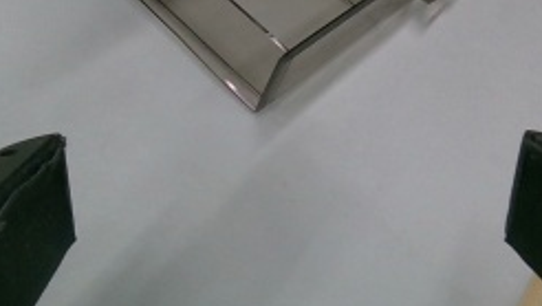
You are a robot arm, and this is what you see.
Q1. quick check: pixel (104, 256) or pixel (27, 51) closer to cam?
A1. pixel (104, 256)

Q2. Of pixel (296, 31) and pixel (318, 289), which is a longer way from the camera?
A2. pixel (296, 31)

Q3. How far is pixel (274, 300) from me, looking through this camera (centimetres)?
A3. approximately 13.6 centimeters

